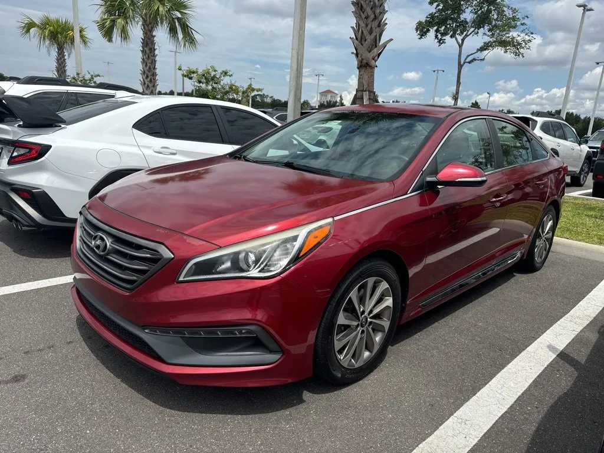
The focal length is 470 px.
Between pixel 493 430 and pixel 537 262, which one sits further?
pixel 537 262

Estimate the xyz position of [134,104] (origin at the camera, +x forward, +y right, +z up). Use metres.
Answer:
(5.02, -1.79, 1.30)

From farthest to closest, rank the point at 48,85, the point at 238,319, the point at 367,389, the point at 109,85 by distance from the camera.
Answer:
the point at 109,85
the point at 48,85
the point at 367,389
the point at 238,319

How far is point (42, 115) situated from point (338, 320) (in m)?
3.65

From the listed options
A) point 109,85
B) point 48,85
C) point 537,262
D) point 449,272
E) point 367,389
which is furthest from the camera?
point 109,85

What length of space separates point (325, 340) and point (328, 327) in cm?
7

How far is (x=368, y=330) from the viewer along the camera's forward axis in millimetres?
2736

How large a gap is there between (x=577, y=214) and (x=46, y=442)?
330 inches

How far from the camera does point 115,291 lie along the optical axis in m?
2.36

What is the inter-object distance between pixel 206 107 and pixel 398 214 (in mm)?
3493

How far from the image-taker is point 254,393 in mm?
2586

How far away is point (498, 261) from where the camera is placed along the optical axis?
4.09 m

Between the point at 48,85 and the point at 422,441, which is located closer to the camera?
the point at 422,441

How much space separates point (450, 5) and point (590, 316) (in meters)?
26.5

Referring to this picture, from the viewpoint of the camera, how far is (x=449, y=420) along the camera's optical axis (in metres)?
2.49

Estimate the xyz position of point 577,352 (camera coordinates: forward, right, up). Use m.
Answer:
(3.35, 1.96, -0.89)

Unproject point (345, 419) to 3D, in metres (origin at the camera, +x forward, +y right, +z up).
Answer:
(2.43, 0.22, -0.99)

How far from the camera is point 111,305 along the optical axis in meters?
2.40

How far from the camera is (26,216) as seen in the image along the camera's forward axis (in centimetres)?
419

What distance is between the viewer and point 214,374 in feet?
7.32

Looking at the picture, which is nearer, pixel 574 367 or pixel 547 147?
pixel 574 367

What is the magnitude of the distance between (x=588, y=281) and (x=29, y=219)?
5.47 metres

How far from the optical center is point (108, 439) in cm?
218
